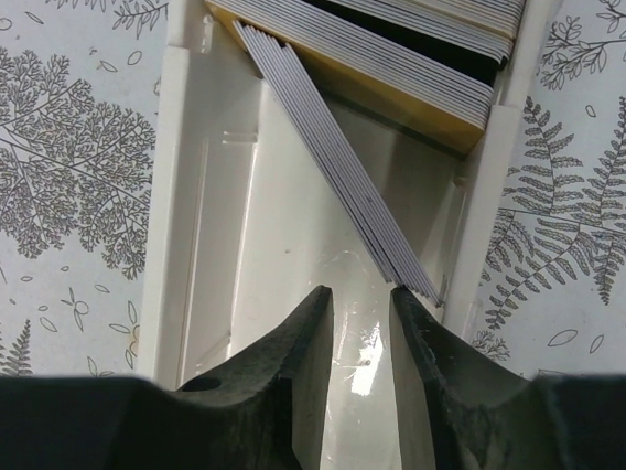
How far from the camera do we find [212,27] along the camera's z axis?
14.0cm

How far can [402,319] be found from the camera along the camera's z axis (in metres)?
0.110

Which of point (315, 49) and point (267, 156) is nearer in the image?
point (315, 49)

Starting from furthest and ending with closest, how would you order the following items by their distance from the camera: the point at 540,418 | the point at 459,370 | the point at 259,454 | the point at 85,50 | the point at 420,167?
the point at 85,50
the point at 420,167
the point at 459,370
the point at 259,454
the point at 540,418

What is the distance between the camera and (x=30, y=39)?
0.211m

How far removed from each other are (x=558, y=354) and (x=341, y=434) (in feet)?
0.323

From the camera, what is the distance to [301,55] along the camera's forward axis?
5.44 inches

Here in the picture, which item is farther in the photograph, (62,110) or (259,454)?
(62,110)

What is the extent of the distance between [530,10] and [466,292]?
7.4 cm

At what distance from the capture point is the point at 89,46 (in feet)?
0.674

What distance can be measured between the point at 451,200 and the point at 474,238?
0.056 m

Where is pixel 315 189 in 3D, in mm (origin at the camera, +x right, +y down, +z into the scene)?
(2, -18, 190)

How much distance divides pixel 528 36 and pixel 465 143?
0.036 metres

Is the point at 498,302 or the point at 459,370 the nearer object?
the point at 459,370

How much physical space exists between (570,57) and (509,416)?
0.551ft

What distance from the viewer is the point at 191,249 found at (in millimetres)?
160

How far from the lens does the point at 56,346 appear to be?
23.9cm

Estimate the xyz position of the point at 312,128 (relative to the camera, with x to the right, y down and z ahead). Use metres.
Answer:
(0.000, -0.030, 0.134)

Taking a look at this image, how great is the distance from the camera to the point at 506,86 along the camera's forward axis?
117 millimetres

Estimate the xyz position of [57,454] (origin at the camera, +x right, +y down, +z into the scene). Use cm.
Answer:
(-1.6, 1.4, 3.2)

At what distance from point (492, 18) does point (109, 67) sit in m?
0.156

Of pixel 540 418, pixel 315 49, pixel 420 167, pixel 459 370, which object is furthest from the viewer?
pixel 420 167

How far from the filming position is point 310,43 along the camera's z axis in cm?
12.8
